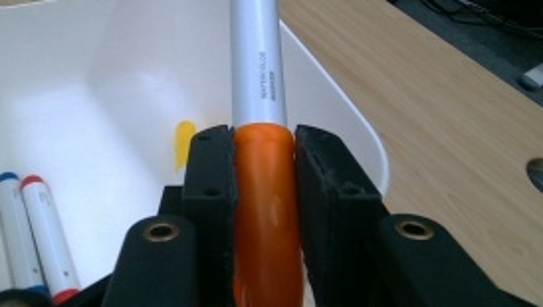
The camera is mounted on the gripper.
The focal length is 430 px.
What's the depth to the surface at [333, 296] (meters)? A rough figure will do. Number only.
0.08
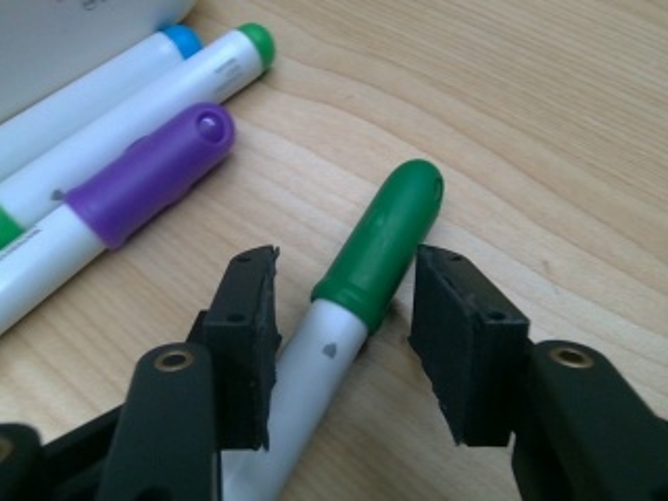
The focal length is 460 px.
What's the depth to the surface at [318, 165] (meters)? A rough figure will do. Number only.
0.13
